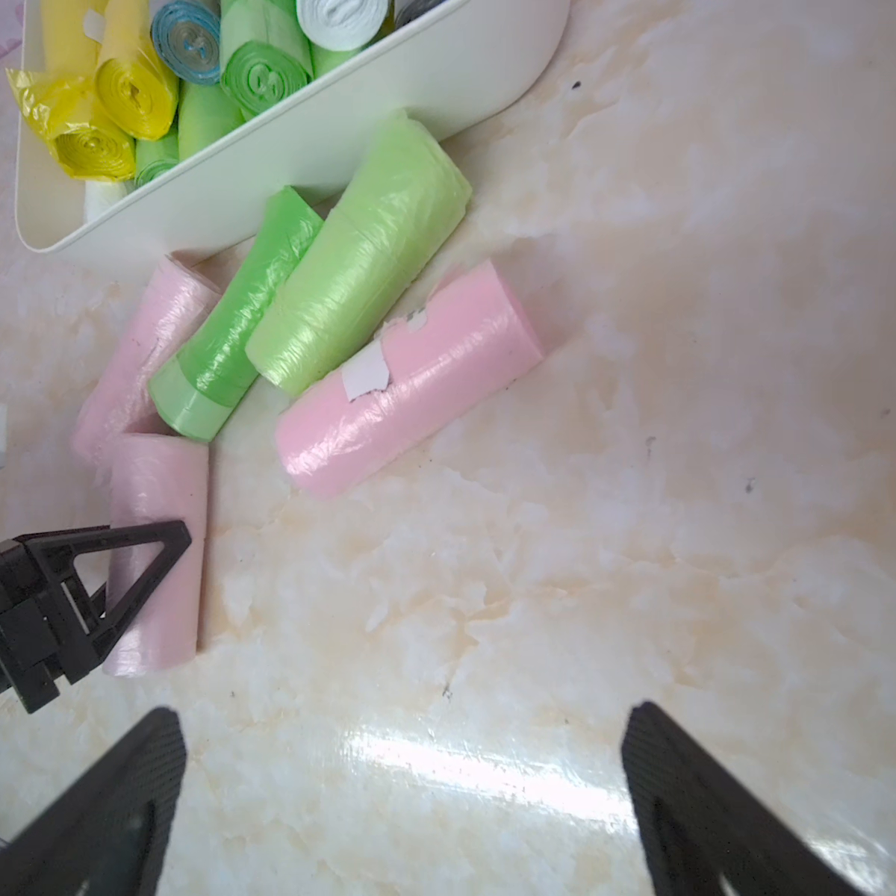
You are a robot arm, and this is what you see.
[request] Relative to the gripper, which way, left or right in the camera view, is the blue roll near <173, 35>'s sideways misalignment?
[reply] Left
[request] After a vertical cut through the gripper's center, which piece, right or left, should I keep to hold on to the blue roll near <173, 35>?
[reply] Left
